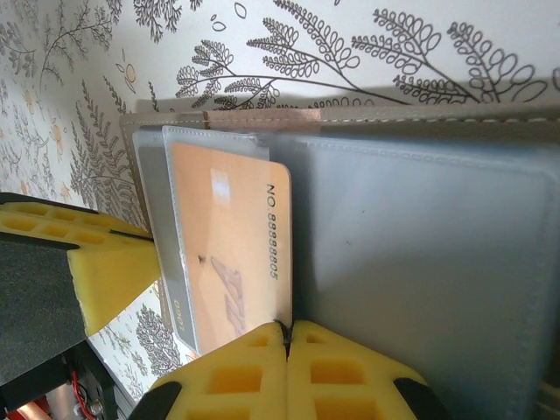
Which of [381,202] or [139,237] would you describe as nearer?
[381,202]

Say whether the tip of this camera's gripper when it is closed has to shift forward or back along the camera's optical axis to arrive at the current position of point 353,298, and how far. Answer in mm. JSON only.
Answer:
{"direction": "back", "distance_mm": 17}

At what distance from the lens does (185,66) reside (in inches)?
4.59

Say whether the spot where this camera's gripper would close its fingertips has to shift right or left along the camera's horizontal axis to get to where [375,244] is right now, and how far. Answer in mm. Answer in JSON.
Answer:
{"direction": "right", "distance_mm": 17}

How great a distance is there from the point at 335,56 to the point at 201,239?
2.68 inches

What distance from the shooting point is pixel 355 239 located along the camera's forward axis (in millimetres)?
72

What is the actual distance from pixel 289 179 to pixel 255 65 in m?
0.040

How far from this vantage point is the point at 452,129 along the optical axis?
0.061 meters

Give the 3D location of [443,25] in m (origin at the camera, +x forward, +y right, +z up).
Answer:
(0.062, 0.029, 0.034)

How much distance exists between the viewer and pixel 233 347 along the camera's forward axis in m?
0.075

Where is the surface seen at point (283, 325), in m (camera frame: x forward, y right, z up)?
(0.090, 0.000, -0.031)

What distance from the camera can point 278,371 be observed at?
0.215 feet

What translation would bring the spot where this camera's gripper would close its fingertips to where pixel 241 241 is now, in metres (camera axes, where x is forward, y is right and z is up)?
(0.002, -0.013, 0.027)

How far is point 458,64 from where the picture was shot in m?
0.061

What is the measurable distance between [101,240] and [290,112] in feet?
0.317

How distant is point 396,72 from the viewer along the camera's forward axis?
2.73 inches

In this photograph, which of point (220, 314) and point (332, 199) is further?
point (220, 314)

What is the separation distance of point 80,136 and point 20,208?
77 millimetres

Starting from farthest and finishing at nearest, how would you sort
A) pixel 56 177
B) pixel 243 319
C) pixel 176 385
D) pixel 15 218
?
1. pixel 56 177
2. pixel 15 218
3. pixel 243 319
4. pixel 176 385

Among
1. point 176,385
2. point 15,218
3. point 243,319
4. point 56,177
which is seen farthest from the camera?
point 56,177

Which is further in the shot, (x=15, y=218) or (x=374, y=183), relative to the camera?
(x=15, y=218)

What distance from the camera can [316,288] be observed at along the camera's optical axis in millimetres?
84

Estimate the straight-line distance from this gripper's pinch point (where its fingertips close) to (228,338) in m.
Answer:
0.031

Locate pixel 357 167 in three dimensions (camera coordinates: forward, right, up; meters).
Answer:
(0.067, 0.015, 0.008)

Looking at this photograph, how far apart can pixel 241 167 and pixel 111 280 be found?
0.080 metres

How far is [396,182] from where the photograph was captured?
0.204ft

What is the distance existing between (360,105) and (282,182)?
25mm
